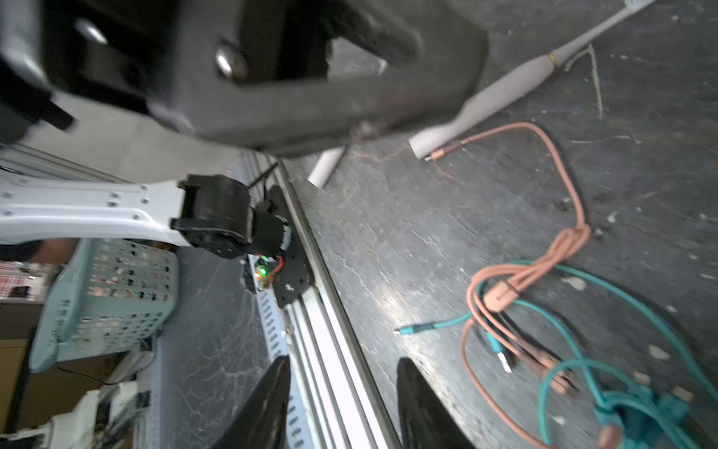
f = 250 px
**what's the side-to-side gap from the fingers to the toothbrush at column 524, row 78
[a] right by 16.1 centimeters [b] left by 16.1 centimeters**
[a] right by 16.1 centimeters

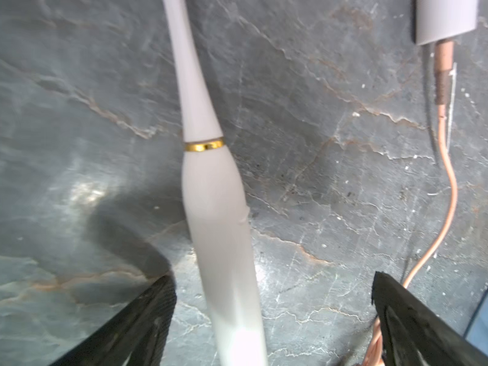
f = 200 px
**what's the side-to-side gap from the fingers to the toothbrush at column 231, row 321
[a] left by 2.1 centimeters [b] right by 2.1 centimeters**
[a] left by 2.1 centimeters

